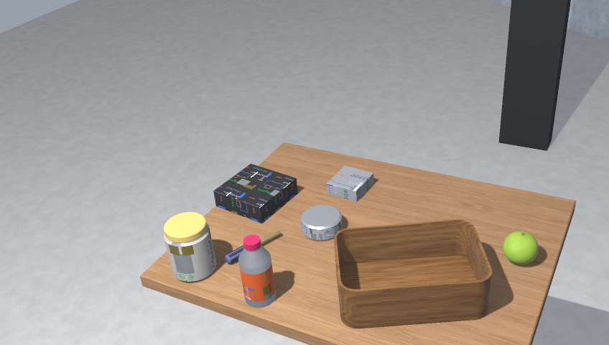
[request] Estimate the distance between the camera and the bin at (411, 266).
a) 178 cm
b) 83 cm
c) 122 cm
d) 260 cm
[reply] c)
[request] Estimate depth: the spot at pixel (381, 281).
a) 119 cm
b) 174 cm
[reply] a)
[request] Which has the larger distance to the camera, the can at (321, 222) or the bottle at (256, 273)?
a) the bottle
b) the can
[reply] b)
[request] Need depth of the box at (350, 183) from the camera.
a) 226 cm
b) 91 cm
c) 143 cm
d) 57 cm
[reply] c)
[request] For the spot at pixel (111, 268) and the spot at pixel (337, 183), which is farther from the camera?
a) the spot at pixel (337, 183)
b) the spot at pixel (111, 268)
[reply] b)
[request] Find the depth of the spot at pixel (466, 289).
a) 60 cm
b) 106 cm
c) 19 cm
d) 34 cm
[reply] b)
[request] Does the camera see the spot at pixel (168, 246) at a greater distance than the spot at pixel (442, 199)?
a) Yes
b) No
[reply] b)
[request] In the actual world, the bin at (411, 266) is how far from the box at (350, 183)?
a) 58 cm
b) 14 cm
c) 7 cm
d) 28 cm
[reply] d)
